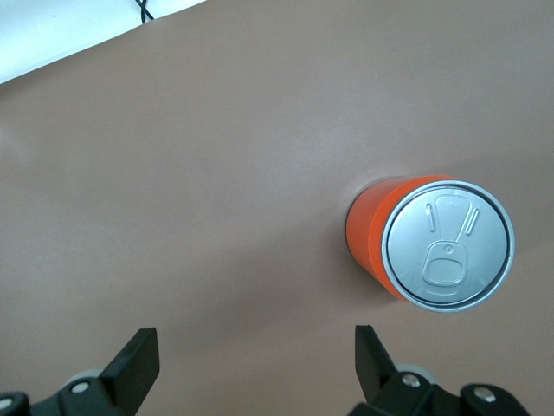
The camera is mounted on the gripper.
If the end effector travels 16 centimetres straight along where it's pointed, does it stop short of the grey lid? Return JSON.
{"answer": true}
sideways offset the grey lid vs gripper
Use cm. Return JSON. Count right as positive.
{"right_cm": 22.2}
